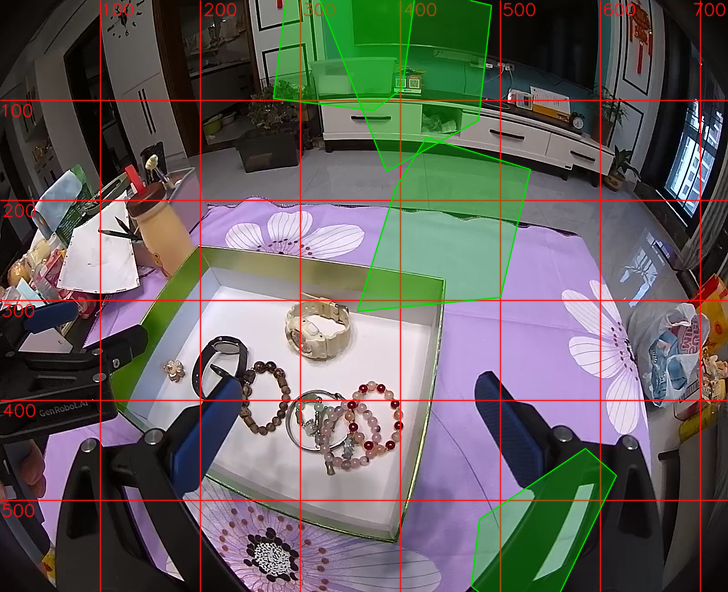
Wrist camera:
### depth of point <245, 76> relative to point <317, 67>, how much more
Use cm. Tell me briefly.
Close to 134.2 centimetres.

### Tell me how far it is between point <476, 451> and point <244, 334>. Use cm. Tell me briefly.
I'd say 26.6 centimetres.

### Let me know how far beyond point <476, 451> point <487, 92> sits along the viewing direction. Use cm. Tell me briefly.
The gap is 116.4 centimetres.

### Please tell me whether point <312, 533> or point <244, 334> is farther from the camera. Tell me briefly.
Point <244, 334>, it's more distant.

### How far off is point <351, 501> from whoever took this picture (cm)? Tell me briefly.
The depth is 18.3 centimetres.

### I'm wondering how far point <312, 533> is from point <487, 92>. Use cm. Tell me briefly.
They're about 217.1 centimetres apart.

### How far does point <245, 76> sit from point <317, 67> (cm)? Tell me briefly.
Close to 235.3 centimetres.

